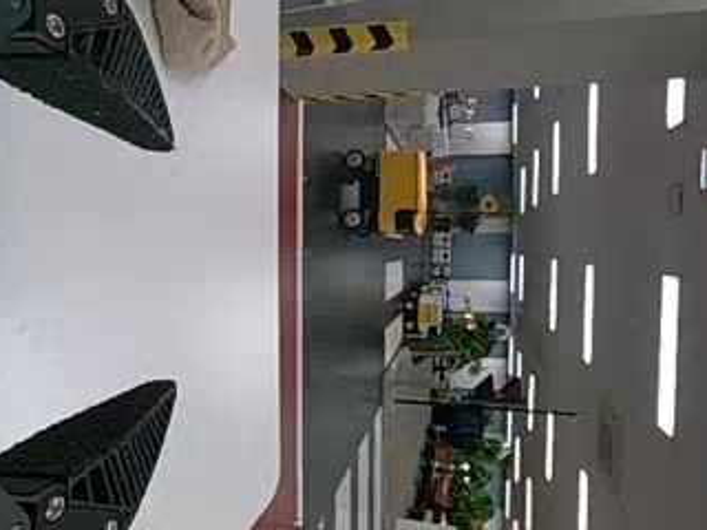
how far the spot at (454, 25) from the spot at (233, 491)
(Unit: feet) Reply in plain English. 6.9 ft
What's the depth of the spot at (454, 25) in this frame in feet? Reply in plain English. The depth is 6.9 ft.
please estimate depth for the spot at (133, 226)
(Unit: feet) Reply in plain English. Roughly 1.3 ft.
The spot at (447, 151) to the spot at (442, 149), how far in feet? Reply in plain English. They're about 0.4 ft apart.
Which is at a greater distance from the camera, the spot at (272, 467) or the spot at (281, 427)? Reply in plain English. The spot at (281, 427) is further.
Taking 0.95 ft as the threshold, is the spot at (233, 491) beyond it from the camera? Answer yes or no. Yes
Quick one: depth of the spot at (442, 149) in feet? Reply in plain English. Approximately 38.4 ft.
How far back from the lens is the spot at (447, 151) in feet? Reply in plain English. About 38.5 ft.
